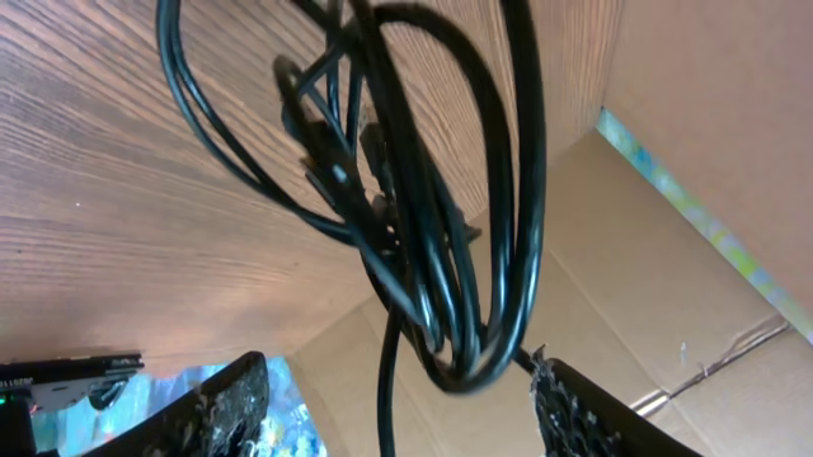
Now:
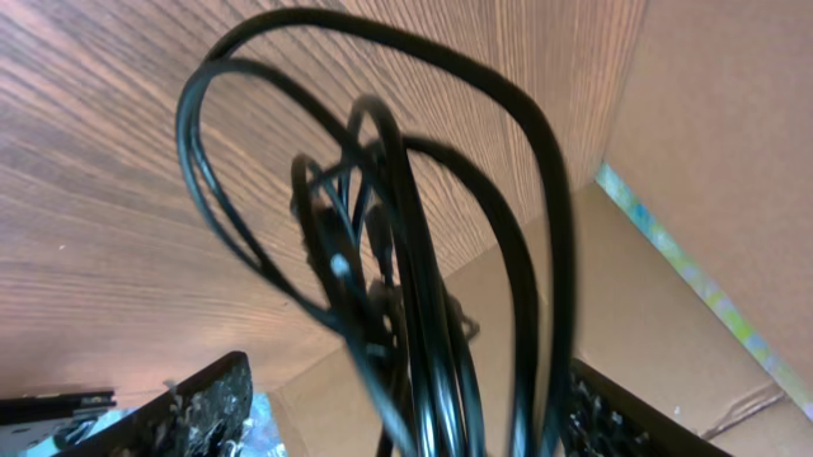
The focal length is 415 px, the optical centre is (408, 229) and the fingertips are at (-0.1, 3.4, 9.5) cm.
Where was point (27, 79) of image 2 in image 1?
[28, 28]
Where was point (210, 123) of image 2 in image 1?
[205, 70]
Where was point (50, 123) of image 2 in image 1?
[55, 74]
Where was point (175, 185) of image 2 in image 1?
[179, 138]
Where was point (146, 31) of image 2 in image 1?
out of view
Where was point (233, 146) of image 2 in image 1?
[230, 96]
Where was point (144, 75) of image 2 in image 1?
[138, 21]
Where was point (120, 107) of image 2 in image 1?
[118, 55]
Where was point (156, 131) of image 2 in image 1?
[155, 80]
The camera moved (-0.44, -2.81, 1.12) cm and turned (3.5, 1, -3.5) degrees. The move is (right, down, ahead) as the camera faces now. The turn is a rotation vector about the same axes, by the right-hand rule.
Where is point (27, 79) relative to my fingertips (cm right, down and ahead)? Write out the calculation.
In image 1: (28, 28)
Lens distortion: small
Corrected for the turn = (28, 28) rotated by (-3.5, -1, 3.5) degrees = (38, 33)
Parallax in y = 33 - 79 = -46 px
Pixels from centre = 33 - 229 = -196 px
Depth = (focal length * move down - pixels from centre * move ahead) / parallax = (415 * (-2.81) - (-196) * 1.12) / (-46) = (-1166.15 - (-219.52)) / (-46) = -946.63 / (-46) = 20.6 cm
Right of the camera ≈ -19.1 cm
Down from the camera ≈ -7.6 cm
From the fingertips = (right, down, depth) - fingertips = (-19.1, -7.6, 20.6) - (-0.1, 3.4, 9.5) = (-19.0, -11.0, 11.1) cm
Would closing now pinch that exact spot? no
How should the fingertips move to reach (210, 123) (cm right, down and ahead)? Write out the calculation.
In image 1: (205, 70)
Lens distortion: small
Corrected for the turn = (205, 70) rotated by (-3.5, -1, 3.5) degrees = (210, 85)
Parallax in y = 85 - 123 = -38 px
Pixels from centre = 85 - 229 = -144 px
Depth = (focal length * move down - pixels from centre * move ahead) / parallax = (415 * (-2.81) - (-144) * 1.12) / (-38) = (-1166.15 - (-161.28)) / (-38) = -1004.87 / (-38) = 26.4 cm
Right of the camera = (x - centre x) * depth / focal length = (210 - 408) * 26.4 / 415 = -12.6 cm
Down from the camera = (y - centre y) * depth / focal length = (123 - 229) * 26.4 / 415 = -6.7 cm
From the fingertips = (right, down, depth) - fingertips = (-12.6, -6.7, 26.4) - (-0.1, 3.4, 9.5) = (-12.5, -10.1, 16.9) cm
Would closing now pinch that exact spot? no
